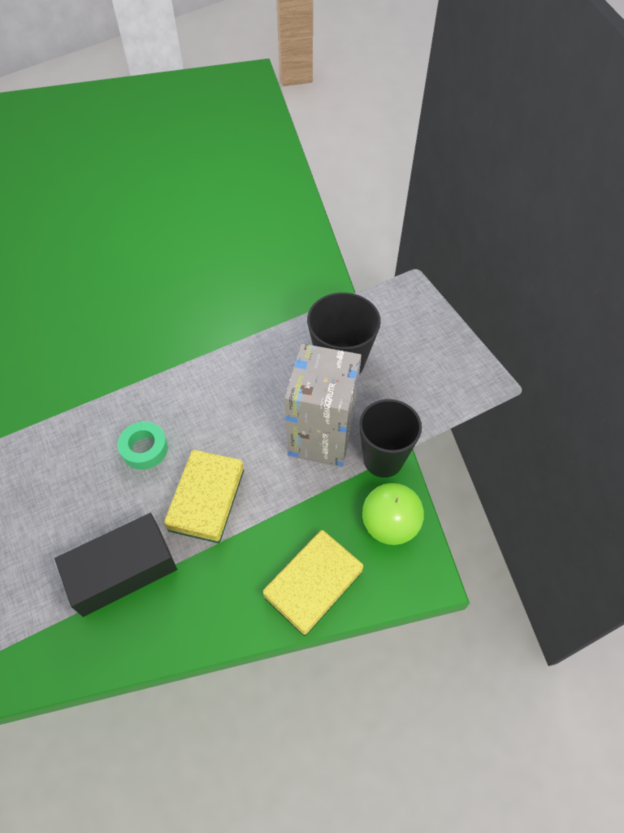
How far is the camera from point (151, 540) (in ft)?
2.19

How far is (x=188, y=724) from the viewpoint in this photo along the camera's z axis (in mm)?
1279

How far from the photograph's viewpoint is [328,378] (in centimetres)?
67.3

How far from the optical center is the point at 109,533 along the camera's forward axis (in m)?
0.67

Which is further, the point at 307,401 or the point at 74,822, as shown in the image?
the point at 74,822

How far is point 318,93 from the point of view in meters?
2.44

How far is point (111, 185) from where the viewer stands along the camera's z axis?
40.73 inches

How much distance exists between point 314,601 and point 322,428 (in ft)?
0.60

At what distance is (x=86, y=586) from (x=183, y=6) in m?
2.87

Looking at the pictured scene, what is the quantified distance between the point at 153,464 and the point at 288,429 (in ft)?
0.57

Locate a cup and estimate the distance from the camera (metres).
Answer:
(344,324), 0.830 metres

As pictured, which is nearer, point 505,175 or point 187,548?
point 187,548

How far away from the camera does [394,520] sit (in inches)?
26.18

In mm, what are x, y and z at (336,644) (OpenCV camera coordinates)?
(53, 492, 1362)

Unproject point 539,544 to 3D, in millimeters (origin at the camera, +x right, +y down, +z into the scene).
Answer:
(456, 257, 1267)

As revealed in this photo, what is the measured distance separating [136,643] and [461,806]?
0.88m

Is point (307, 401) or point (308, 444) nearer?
point (307, 401)

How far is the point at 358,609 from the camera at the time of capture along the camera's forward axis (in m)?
0.67
